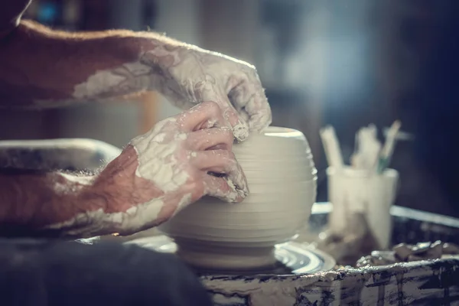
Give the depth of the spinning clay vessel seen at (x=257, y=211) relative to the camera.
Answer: 91.6 cm from the camera.
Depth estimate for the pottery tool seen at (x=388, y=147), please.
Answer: Approximately 123.4 cm.
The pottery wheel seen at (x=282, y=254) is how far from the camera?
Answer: The depth is 100.5 cm.
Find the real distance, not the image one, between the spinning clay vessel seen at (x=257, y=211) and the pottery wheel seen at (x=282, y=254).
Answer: Looks like 11.1 cm.
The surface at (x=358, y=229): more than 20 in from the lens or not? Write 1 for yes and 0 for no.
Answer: 1
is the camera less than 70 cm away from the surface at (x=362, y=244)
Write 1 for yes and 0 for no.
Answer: 0
